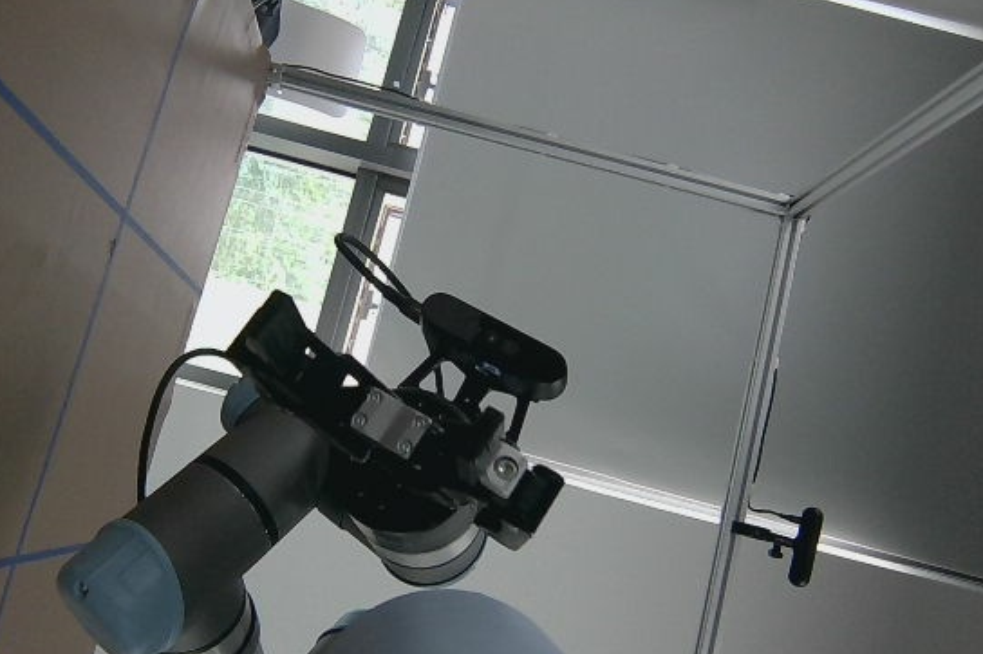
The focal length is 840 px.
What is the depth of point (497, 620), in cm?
18.3
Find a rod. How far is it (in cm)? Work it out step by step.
Position in the image: (326, 87)
Edge pixels: (272, 74), (789, 204)
Apparent span = √((789 - 272)² + (204 - 74)²) = 533 px
Actual span ≈ 89.0 cm
Distance from the camera = focal length · actual span / apparent span = 840 · 89.0 / 533 = 140.3 cm
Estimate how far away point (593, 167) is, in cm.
143.6
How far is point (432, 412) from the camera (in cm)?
49.0
